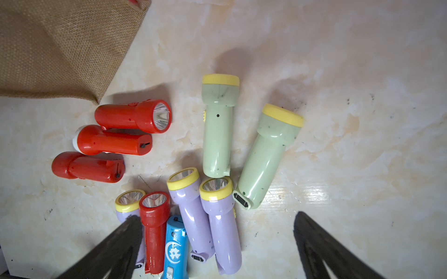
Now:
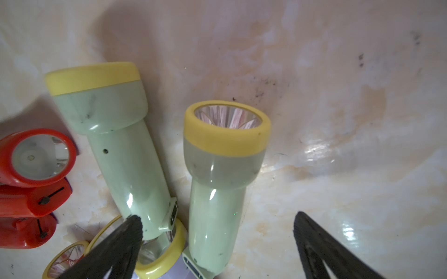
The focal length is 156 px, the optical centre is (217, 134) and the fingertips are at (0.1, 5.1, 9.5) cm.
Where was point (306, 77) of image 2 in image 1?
[321, 103]
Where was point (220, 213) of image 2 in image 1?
[272, 159]
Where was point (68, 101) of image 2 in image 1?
[217, 87]
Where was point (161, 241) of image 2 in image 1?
[220, 182]
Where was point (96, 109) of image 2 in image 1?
[226, 94]
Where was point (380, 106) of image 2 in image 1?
[356, 125]
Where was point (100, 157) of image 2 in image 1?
[212, 118]
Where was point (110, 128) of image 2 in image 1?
[226, 104]
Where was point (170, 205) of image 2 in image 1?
[229, 162]
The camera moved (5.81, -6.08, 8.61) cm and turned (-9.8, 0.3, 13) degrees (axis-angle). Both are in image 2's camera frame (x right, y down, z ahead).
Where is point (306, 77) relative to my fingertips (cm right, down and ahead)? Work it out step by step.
In image 1: (321, 103)
Lens distortion: small, but non-square pixels can throw off triangulation
Estimated depth: about 9.1 cm
Right of the camera: about 5.1 cm
Down from the camera: about -3.1 cm
From the fingertips = (right, down, depth) - fingertips = (5.1, -3.1, 9.1) - (0.1, 5.1, 9.5) = (5.0, -8.2, -0.4) cm
Is that point where the fingertips would close? no
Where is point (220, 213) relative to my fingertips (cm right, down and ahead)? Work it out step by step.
In image 1: (272, 159)
Lens distortion: small
Corrected for the turn = (272, 159) rotated by (9.8, -0.3, -13) degrees = (272, 120)
Disparity in y = 120 - 213 = -93 px
Pixels from centre = 120 - 134 = -14 px
Depth = (focal length * move down - pixels from centre * move ahead) / disparity = (156 * (-6.08) - (-14) * 8.61) / (-93) = (-948.48 - (-120.54)) / (-93) = -827.94 / (-93) = 8.9 cm
Right of the camera: about 0.1 cm
Down from the camera: about 4.2 cm
From the fingertips = (right, down, depth) - fingertips = (0.1, 4.2, 8.9) - (0.1, 5.1, 9.5) = (0.0, -0.9, -0.6) cm
Is that point where the fingertips would close? maybe
